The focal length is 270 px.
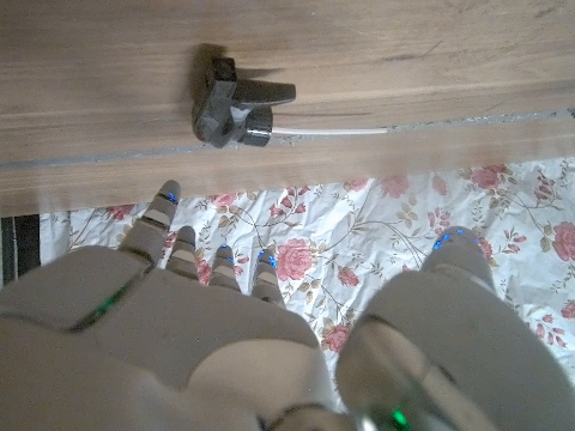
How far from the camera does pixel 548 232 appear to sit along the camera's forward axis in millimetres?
618

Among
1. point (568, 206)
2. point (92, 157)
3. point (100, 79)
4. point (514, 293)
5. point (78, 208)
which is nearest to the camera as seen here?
point (100, 79)

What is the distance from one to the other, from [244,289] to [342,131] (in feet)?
1.144

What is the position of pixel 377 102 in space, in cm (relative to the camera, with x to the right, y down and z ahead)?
(7.8, -9.2, 24.9)

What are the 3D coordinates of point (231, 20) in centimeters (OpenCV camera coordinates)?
(-2.8, -8.9, 13.4)

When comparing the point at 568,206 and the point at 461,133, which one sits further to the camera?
the point at 568,206

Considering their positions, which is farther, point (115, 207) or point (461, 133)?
point (115, 207)

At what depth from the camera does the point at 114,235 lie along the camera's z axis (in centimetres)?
50.0

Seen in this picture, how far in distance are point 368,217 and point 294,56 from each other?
1.518 feet

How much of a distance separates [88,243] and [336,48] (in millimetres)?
550

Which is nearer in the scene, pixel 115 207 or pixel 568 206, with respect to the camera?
pixel 115 207

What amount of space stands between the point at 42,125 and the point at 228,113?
14.9 cm

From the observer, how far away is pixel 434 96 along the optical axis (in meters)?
0.256

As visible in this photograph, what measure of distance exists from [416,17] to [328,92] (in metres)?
0.072

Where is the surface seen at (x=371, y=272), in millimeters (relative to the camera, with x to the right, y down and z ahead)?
(170, 109, 568)

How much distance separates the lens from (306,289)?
0.552 meters

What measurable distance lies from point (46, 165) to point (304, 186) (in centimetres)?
42.0

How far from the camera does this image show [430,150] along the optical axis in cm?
44.0

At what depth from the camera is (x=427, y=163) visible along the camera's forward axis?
532mm

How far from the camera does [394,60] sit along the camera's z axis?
19.2 cm

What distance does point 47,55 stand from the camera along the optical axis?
0.426ft

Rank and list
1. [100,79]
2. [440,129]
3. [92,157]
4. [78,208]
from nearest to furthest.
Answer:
[100,79]
[92,157]
[440,129]
[78,208]

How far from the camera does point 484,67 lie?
223mm
